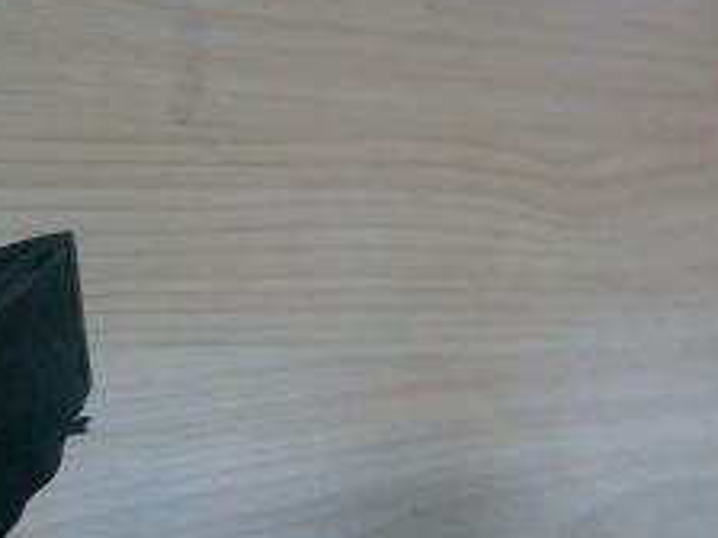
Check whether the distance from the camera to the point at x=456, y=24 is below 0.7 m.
yes
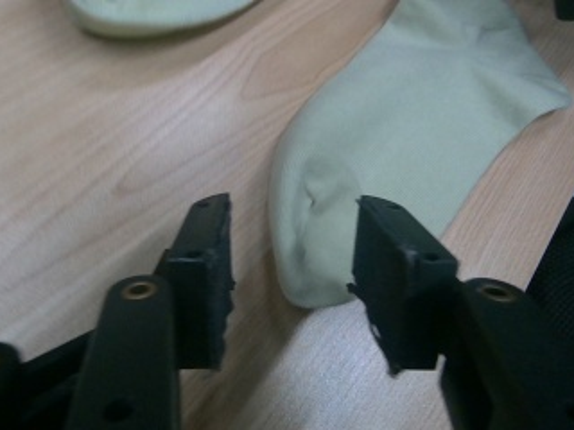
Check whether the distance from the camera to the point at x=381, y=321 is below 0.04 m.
no
